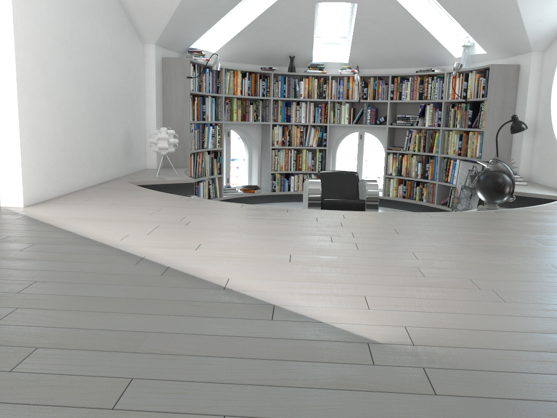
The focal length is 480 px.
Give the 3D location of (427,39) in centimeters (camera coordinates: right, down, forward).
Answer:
(208, -216, 671)

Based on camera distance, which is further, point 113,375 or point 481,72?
point 481,72

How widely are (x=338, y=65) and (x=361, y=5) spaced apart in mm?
1330

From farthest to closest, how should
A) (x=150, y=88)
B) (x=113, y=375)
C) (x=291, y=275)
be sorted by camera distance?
(x=150, y=88) → (x=291, y=275) → (x=113, y=375)

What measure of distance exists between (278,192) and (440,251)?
5351 millimetres

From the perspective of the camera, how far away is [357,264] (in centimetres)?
223

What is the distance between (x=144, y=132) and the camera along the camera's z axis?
5.79 metres

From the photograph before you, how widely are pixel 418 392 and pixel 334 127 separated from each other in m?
7.07

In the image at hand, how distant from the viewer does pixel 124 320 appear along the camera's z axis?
1.56m

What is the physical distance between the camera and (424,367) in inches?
51.5

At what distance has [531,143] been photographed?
5616 mm

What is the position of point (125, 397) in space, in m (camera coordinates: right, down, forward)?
(-0.36, 0.48, 1.13)

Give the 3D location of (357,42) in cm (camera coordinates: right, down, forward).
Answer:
(119, -229, 728)

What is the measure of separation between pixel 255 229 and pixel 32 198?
1.73 metres

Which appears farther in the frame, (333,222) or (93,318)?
(333,222)

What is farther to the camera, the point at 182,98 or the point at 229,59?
the point at 229,59

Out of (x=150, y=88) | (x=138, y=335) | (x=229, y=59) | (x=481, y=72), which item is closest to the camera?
(x=138, y=335)

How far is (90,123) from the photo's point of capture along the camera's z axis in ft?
14.2

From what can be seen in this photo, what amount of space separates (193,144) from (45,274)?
4440mm

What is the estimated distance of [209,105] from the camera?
672 centimetres

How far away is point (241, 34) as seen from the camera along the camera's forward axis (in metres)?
6.79

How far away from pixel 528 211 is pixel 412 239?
1.53 meters

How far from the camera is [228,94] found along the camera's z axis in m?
6.96
